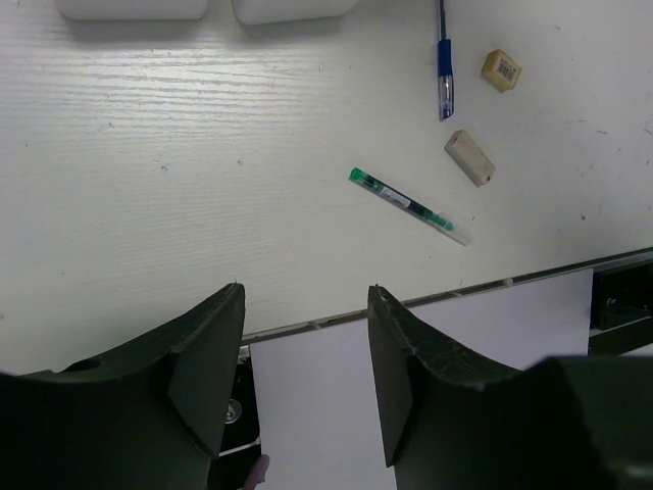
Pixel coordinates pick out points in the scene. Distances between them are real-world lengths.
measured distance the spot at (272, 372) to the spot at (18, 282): 19.1cm
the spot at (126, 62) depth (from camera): 26.3cm
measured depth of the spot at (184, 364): 8.5cm
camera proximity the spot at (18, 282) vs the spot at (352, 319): the spot at (18, 282)
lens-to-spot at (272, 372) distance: 33.0cm
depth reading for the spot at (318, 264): 33.5cm
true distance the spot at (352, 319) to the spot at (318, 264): 6.0cm
